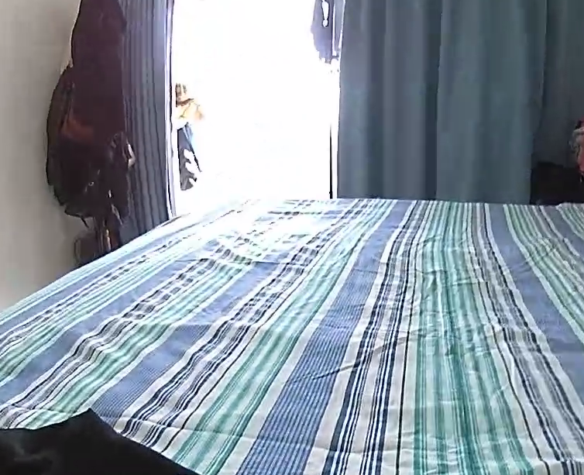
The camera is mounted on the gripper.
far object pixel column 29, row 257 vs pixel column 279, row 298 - pixel column 29, row 257
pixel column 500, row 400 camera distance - 17.1 in
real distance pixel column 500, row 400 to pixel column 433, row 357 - 4.7 in
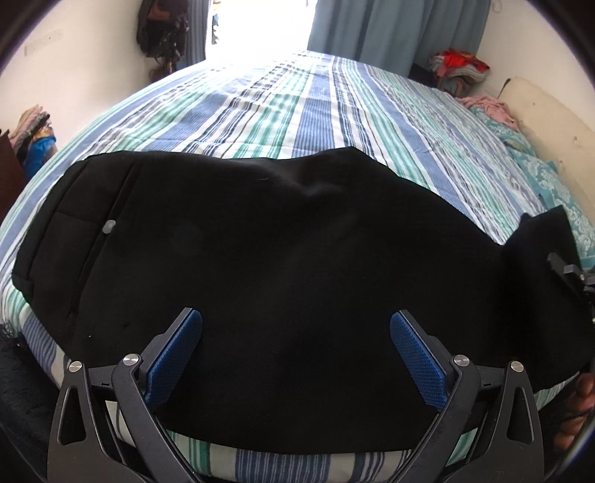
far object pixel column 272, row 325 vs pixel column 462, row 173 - pixel column 462, row 173
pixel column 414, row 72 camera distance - 60.5 in
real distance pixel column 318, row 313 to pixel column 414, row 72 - 99.6 in
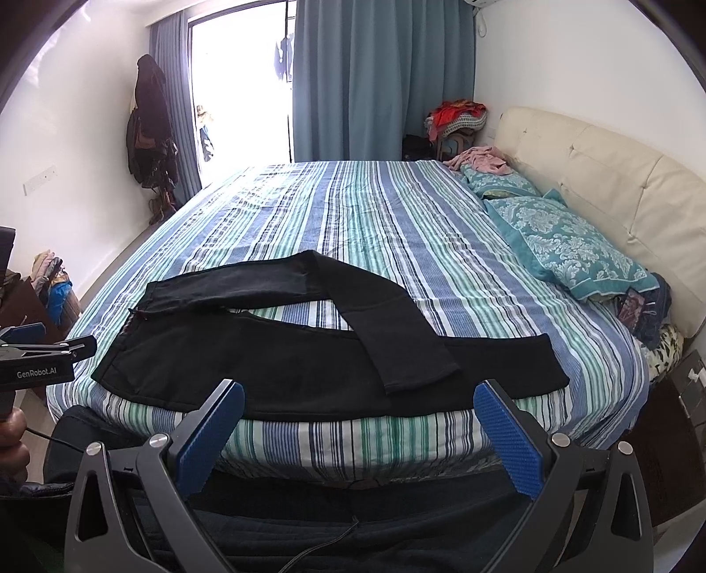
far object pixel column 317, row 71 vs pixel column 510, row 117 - pixel column 317, row 71
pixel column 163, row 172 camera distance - 72.4 in
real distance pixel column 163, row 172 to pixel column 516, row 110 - 114.1 in
